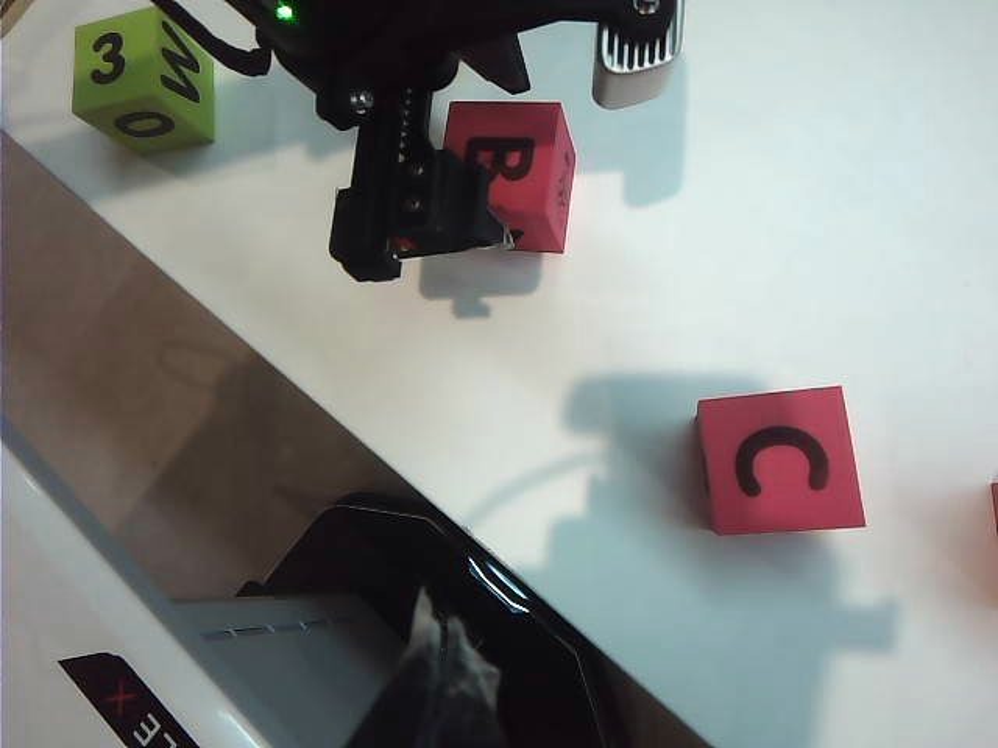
shift to point the gripper at the lime-green cube near (144, 77) = Left: 18.2 centimeters / up: 2.0 centimeters
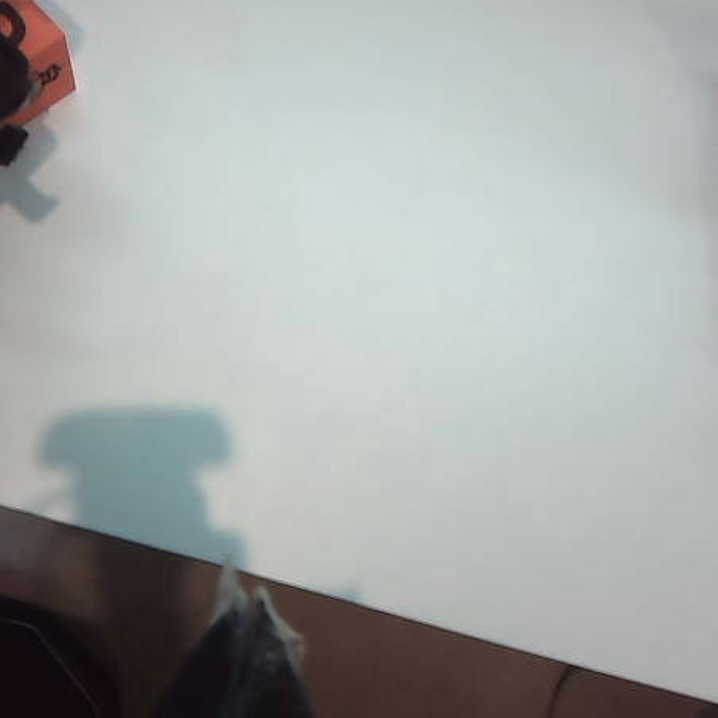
shift to point the gripper at the orange block = Left: 13.4 centimeters / up: 1.4 centimeters
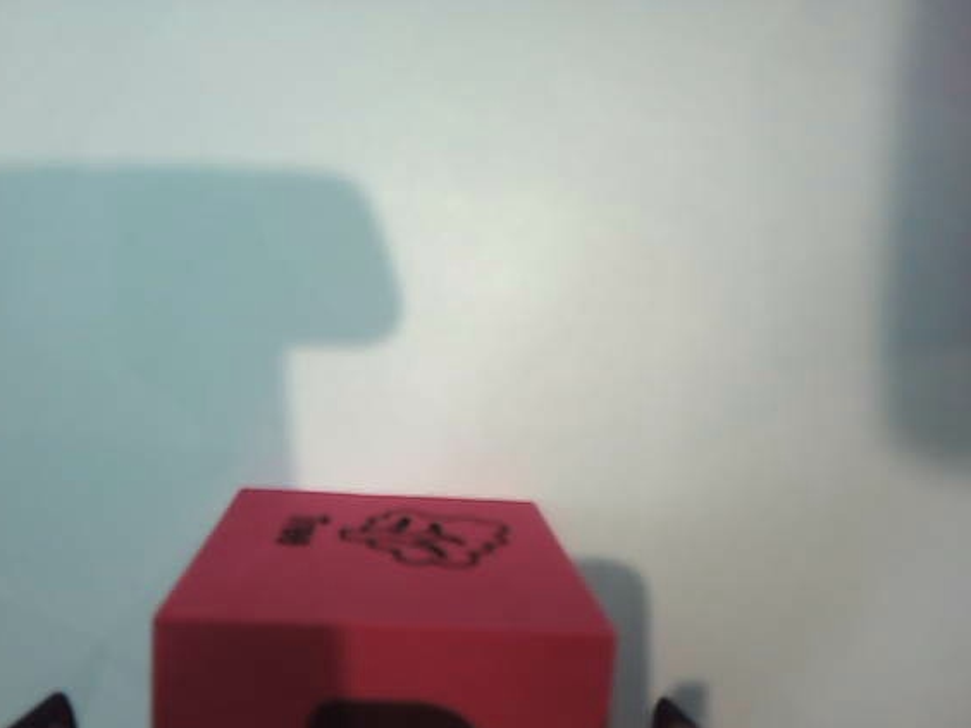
shift to point the gripper at the block = Right: 0.2 centimeters / up: 1.4 centimeters
